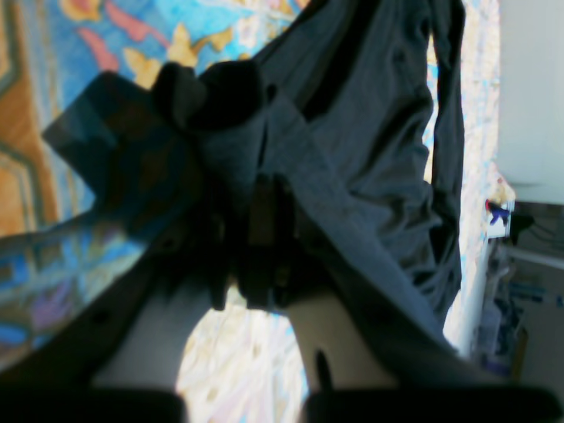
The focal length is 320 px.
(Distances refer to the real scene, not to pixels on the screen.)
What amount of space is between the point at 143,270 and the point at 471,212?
0.780 metres

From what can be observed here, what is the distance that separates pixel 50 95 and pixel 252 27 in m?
0.093

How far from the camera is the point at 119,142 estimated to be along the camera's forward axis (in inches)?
3.89

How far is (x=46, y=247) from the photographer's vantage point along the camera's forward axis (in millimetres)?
85

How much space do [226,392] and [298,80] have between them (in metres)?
0.158

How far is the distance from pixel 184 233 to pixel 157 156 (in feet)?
0.102

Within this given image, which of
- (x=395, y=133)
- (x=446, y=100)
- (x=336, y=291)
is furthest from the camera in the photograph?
(x=446, y=100)

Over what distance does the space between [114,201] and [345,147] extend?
145 mm

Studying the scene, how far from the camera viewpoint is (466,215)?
675 millimetres

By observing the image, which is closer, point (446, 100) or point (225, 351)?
point (225, 351)

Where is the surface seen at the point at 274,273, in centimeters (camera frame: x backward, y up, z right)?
(-9.5, -1.8, -0.3)

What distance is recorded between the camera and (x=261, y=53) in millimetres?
148

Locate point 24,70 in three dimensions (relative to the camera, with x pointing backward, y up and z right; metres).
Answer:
(-0.077, 0.037, -0.067)

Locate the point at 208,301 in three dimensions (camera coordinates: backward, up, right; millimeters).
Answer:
(-98, -28, -23)

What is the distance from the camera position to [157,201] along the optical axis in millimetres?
105

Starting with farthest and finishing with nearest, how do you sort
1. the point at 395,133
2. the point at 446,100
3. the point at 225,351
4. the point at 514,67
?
1. the point at 514,67
2. the point at 446,100
3. the point at 395,133
4. the point at 225,351

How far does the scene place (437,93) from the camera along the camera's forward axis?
1.167 ft

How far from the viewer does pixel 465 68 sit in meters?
0.504

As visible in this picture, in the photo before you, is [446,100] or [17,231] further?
[446,100]

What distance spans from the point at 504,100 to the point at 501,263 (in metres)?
0.839

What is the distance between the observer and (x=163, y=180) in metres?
0.103

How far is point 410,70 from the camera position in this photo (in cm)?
26.7
